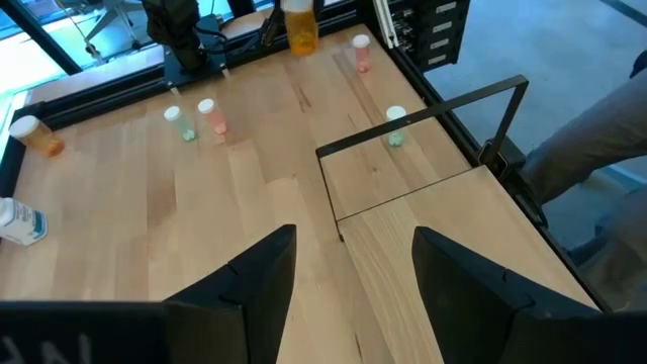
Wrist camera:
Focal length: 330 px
range the surface at 460,89 to the surface at 447,220:
136cm.
measured depth of the surface at 406,331:
32cm.
depth to the surface at 304,233:
44cm.
the surface at 97,350 observed depth:
4cm.
depth reading for the surface at 460,89:
154cm.
